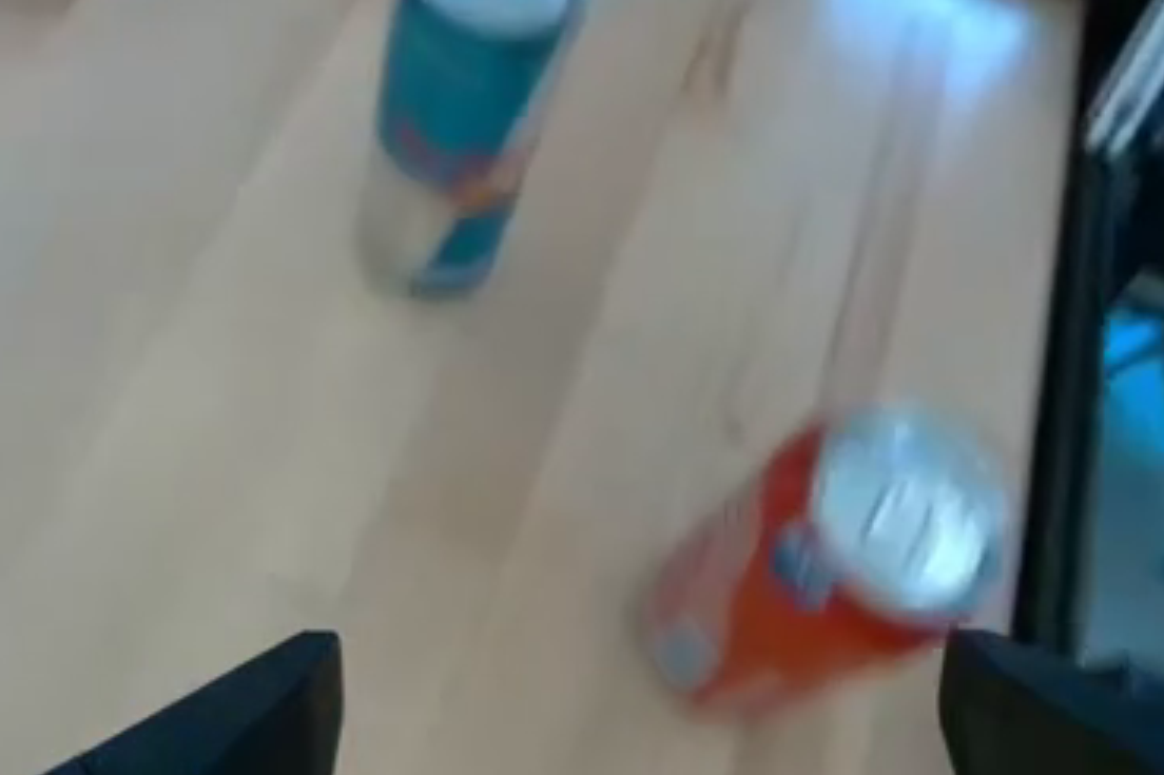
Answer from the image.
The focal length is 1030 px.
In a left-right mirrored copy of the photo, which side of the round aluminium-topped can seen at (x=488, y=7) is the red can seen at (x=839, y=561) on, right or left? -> Left.
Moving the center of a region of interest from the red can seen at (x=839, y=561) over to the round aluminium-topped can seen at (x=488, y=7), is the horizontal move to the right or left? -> Left.
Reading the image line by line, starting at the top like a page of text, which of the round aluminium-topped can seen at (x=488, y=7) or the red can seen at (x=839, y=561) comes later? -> The red can.
